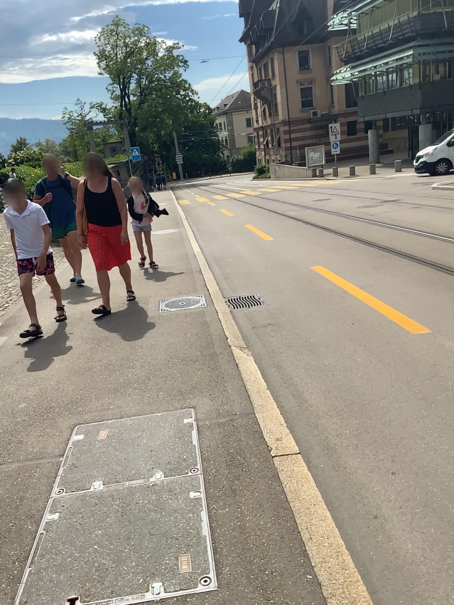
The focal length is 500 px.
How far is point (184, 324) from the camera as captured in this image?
476 centimetres

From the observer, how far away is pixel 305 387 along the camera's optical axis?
135 inches

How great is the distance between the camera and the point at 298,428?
2.92 metres

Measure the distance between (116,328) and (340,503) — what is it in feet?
9.89

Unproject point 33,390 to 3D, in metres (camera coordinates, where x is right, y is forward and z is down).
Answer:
(-1.36, 3.56, 0.67)

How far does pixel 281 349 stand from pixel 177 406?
47.9 inches

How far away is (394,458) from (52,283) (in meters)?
3.33

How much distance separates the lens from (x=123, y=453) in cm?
269

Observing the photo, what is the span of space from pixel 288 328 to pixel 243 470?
2.20 metres

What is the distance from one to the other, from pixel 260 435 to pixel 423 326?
2.15m

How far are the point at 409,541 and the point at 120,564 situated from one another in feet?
3.73

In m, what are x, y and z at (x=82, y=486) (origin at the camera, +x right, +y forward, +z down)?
(-0.69, 2.43, 0.92)

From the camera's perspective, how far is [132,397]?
334 cm

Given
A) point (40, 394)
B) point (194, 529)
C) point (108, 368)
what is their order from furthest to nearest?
1. point (108, 368)
2. point (40, 394)
3. point (194, 529)

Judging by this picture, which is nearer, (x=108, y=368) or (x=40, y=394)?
(x=40, y=394)

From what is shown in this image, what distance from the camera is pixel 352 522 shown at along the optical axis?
214cm

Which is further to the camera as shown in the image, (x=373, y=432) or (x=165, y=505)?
(x=373, y=432)

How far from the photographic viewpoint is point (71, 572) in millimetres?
1904

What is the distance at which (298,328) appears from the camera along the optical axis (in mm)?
4512

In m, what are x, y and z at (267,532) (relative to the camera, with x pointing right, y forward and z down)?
(0.17, 2.02, 0.95)

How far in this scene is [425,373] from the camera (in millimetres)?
3369

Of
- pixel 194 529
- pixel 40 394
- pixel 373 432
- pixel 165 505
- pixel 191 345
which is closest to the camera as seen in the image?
pixel 194 529

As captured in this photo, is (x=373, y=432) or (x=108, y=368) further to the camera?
(x=108, y=368)
